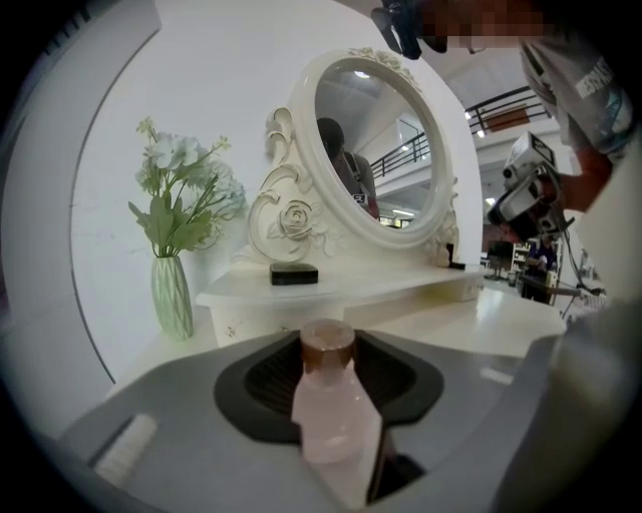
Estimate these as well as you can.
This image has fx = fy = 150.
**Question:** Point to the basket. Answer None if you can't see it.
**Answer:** None

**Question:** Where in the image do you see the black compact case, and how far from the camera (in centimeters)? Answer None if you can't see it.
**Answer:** (294, 275), 20.0 cm

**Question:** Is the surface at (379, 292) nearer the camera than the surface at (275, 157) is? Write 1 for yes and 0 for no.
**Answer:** 1

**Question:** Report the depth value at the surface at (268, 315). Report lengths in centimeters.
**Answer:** 15.6 cm

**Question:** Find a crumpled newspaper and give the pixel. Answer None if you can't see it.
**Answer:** None

